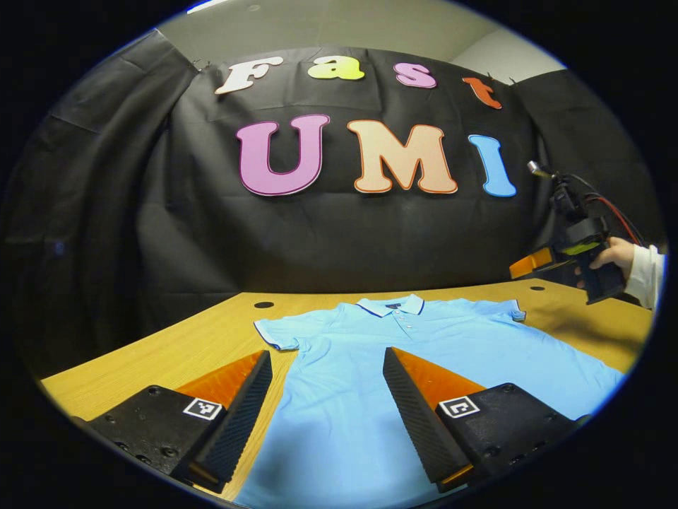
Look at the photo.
> which one is more distant the spot at pixel x=179, y=119 or the spot at pixel x=472, y=373
A) the spot at pixel x=179, y=119
B) the spot at pixel x=472, y=373
A)
> Give the depth of the spot at pixel x=235, y=235 relative to the camera.
A) 16.9 inches
B) 25.4 inches
B)
> Looking at this photo, is the spot at pixel x=328, y=287 or the spot at pixel x=161, y=354 farther from where the picture was taken?
A) the spot at pixel x=161, y=354
B) the spot at pixel x=328, y=287
B)
> What depth would a depth sensor at the camera report for the spot at pixel x=185, y=186?
A) 74.9 inches
B) 42.4 inches
C) 24.0 inches
C)
> What depth would a depth sensor at the camera report for the spot at pixel x=158, y=169?
A) 12.3 inches
B) 6.4 inches
C) 23.4 inches
C)
